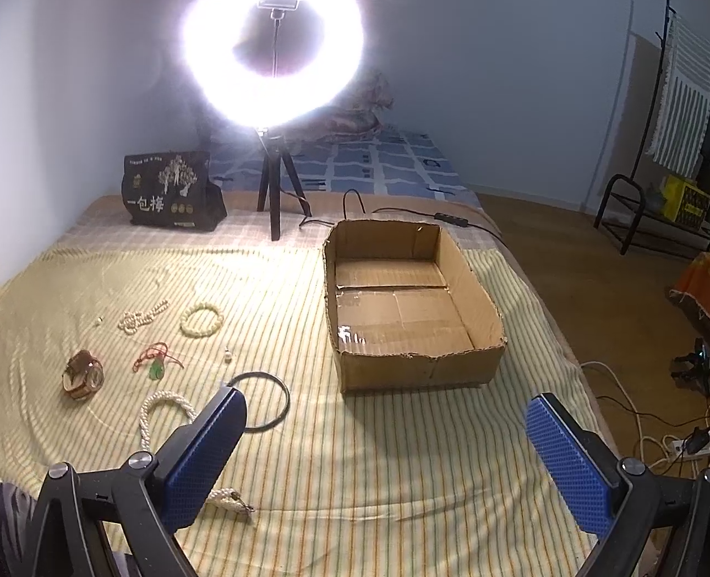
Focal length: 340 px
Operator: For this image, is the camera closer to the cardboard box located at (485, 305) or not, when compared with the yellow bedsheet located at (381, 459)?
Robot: No.
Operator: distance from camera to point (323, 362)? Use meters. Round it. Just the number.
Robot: 0.36
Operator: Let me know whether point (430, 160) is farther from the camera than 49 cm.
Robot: Yes.
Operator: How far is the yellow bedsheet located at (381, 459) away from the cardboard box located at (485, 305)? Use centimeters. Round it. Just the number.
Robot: 20
